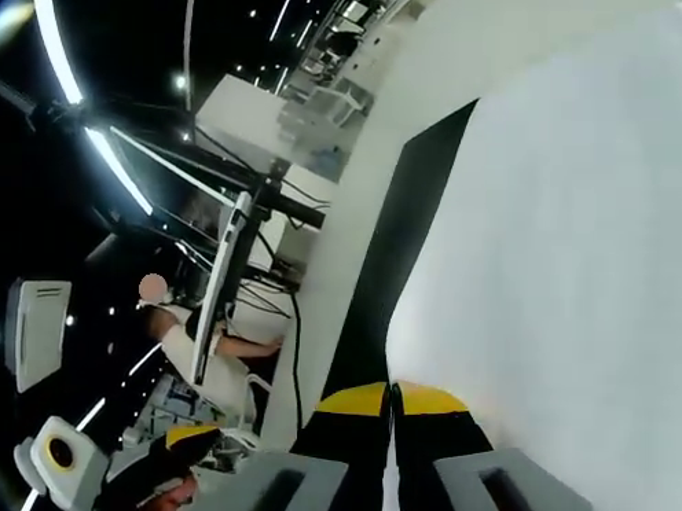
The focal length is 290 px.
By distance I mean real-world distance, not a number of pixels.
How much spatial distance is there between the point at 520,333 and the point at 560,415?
1.49 inches

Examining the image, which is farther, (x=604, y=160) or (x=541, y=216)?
(x=541, y=216)

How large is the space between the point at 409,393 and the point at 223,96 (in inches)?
193.34

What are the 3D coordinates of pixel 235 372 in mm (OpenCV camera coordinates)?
(-553, 587, 1331)

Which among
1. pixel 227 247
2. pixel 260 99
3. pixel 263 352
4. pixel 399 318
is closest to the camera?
pixel 399 318

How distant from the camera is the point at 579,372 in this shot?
63 mm

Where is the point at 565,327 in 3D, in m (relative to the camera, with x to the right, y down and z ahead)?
(0.076, 0.025, 0.075)

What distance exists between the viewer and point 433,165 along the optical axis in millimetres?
213

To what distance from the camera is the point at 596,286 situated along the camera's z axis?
0.069 meters

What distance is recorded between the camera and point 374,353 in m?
0.185

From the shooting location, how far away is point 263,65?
4.156 m

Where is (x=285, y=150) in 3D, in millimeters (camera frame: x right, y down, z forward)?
(-827, -1488, 3918)

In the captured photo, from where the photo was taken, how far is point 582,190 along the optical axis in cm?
8.5

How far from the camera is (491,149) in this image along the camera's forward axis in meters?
0.152

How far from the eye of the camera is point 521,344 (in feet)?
0.296

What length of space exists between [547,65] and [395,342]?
0.209m

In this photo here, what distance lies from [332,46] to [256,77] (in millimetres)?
1415

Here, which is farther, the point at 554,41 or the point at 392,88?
the point at 392,88

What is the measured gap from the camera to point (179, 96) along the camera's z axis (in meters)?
3.197

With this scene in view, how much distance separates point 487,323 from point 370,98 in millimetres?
2999

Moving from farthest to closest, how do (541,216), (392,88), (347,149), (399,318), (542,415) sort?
1. (347,149)
2. (392,88)
3. (399,318)
4. (541,216)
5. (542,415)

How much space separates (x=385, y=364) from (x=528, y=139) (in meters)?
0.157

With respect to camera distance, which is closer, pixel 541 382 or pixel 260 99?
pixel 541 382
